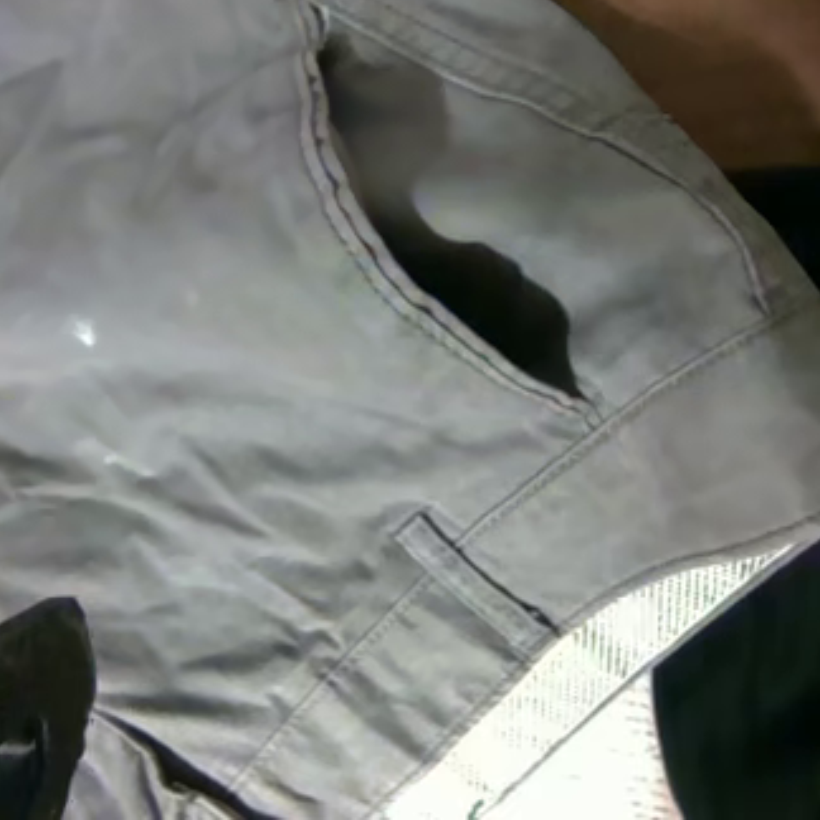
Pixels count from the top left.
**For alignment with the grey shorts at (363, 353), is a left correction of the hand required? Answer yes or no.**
yes

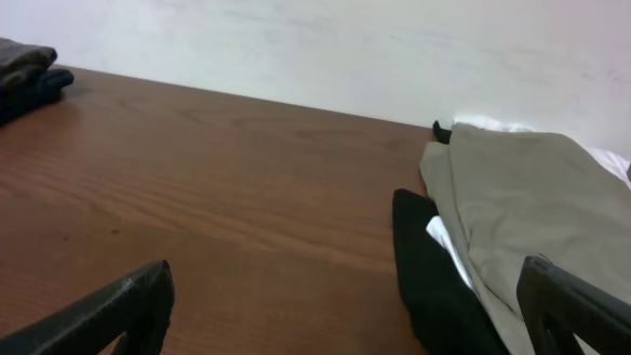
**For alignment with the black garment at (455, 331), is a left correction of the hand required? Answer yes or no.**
no

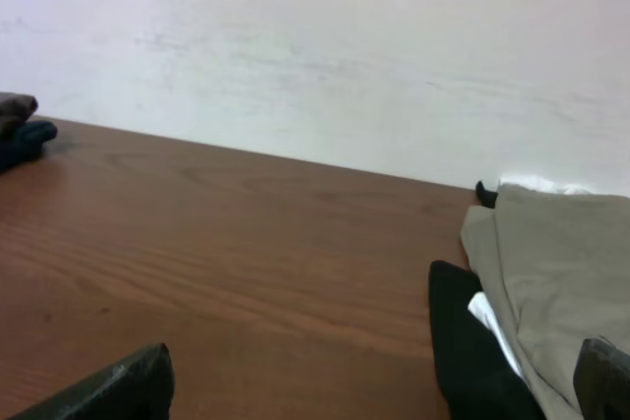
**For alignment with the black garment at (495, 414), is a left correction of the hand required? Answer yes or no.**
no

